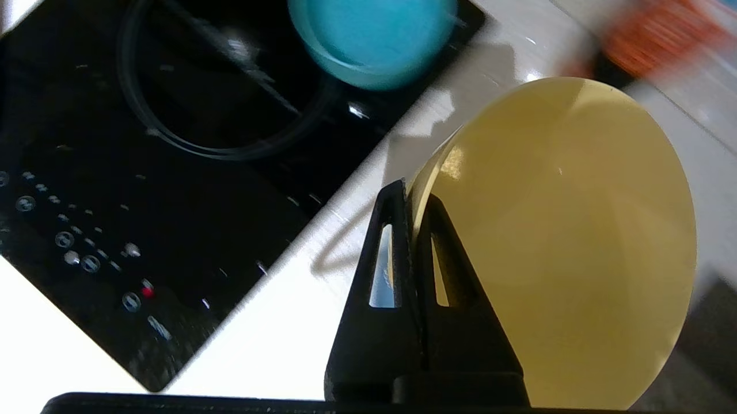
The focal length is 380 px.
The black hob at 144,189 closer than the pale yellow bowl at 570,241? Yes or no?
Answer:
no
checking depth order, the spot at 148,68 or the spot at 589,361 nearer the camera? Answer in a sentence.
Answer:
Between the spot at 589,361 and the spot at 148,68, the nearer to the camera turns out to be the spot at 589,361.
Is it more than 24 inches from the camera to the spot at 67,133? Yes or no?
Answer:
no
